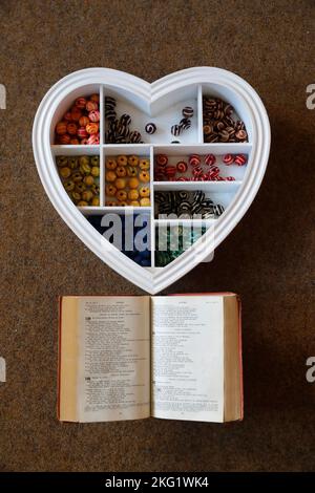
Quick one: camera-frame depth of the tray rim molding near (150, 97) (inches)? About 35.5 inches.
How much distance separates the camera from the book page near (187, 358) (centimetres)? About 84.2 centimetres.
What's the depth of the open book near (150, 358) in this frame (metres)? About 0.867 metres.
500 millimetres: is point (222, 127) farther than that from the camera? Yes.
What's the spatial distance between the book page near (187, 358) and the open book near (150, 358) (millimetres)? About 49 millimetres.
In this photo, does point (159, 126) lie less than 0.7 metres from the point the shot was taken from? No.
